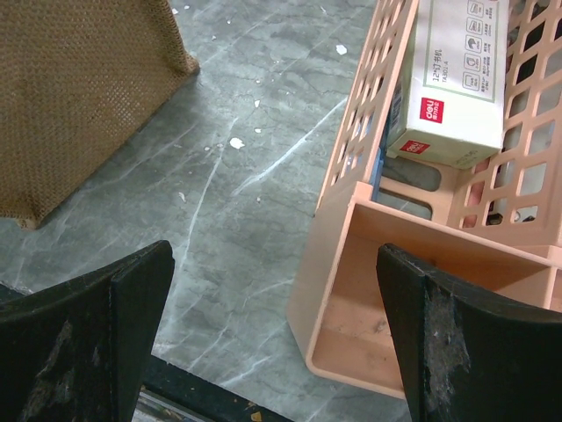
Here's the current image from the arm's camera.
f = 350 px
Input: What's the range from the camera to the point at 496,218 (inches)? Digits only.
Output: 6.9
Input: Camera-to-point at 138,306 range (inches)? Digits only.
Output: 4.4
Input: Please estimate how far the point at 421,179 lies from the point at 138,306. Answer in inches. Digits only.
Output: 7.0
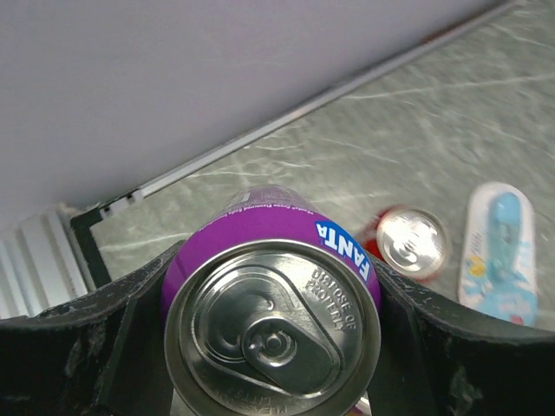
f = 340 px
Input: What's the range from the camera to the point at 519,110 (inches)? Digits only.
Output: 16.2
Input: Camera-to-point at 185,65 range (inches)? Digits only.
Output: 11.5
Input: Please estimate how far the point at 416,213 lies from the point at 375,252. Answer in inches. Digits only.
Output: 1.7
